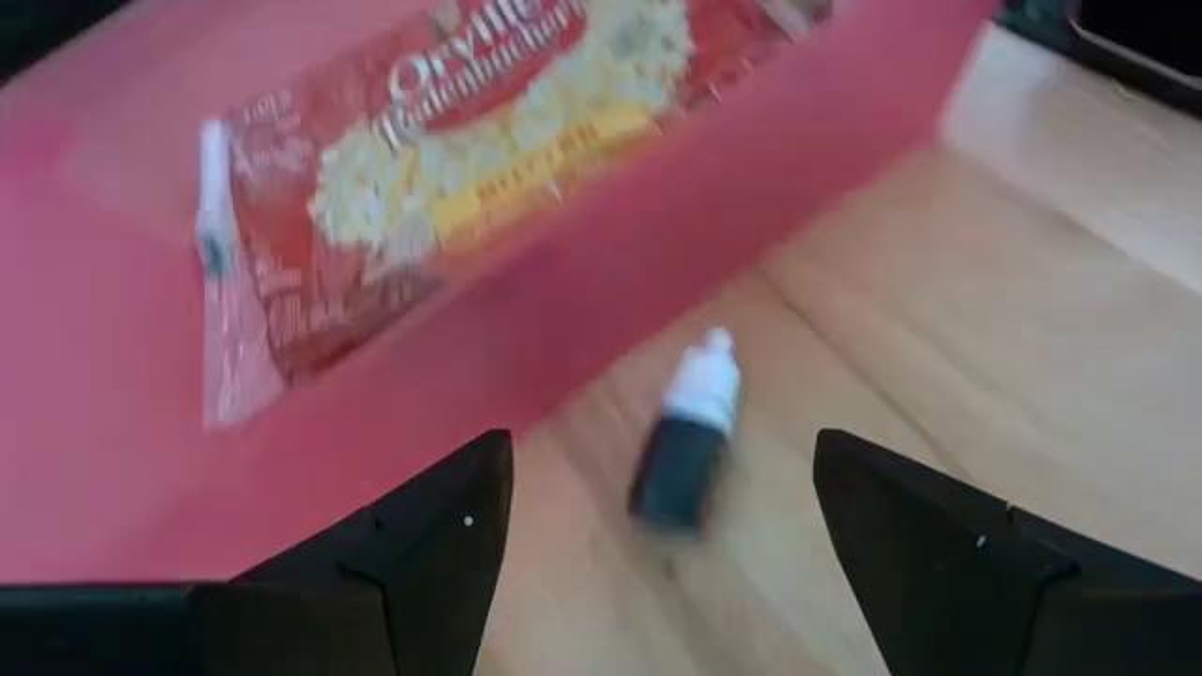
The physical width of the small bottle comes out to 17 mm.
